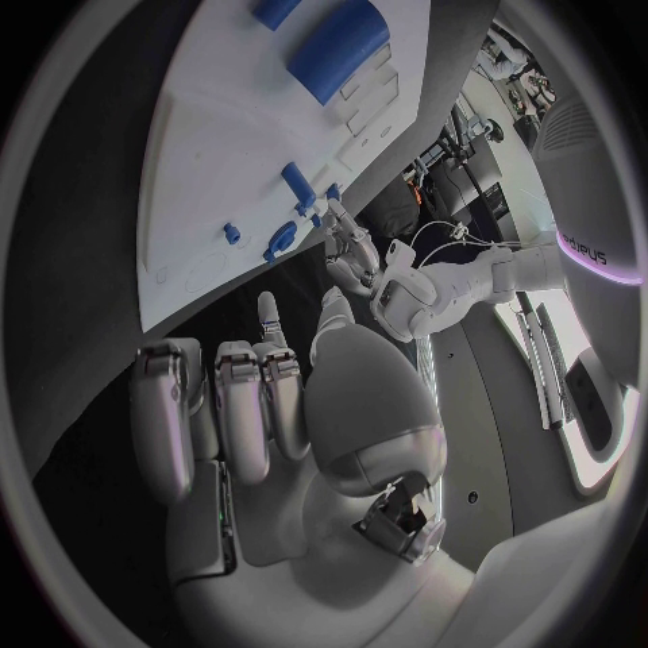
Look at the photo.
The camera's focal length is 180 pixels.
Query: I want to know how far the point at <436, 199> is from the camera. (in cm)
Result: About 187.0cm.
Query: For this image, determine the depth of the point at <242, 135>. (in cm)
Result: About 8.5cm.
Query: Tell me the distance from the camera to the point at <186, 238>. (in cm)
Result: About 11.4cm.
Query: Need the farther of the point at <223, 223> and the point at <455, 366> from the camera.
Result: The point at <455, 366>.
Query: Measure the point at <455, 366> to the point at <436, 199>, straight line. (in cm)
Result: About 169.8cm.
